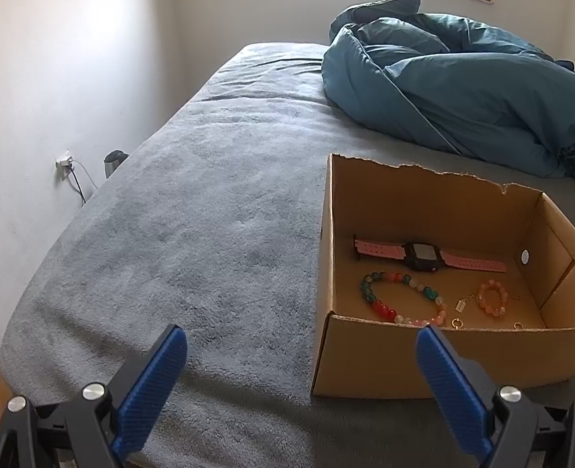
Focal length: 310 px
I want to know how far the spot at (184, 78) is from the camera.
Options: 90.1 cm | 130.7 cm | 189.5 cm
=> 189.5 cm
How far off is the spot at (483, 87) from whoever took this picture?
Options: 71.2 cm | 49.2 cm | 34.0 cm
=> 49.2 cm
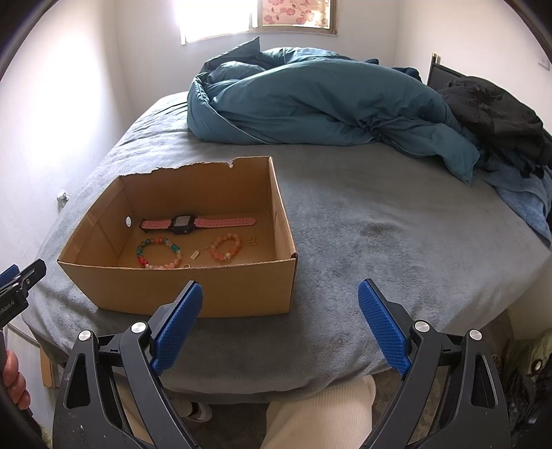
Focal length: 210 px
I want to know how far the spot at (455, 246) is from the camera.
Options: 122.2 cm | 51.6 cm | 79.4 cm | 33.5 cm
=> 33.5 cm
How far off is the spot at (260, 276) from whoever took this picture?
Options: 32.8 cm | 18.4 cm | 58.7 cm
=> 18.4 cm
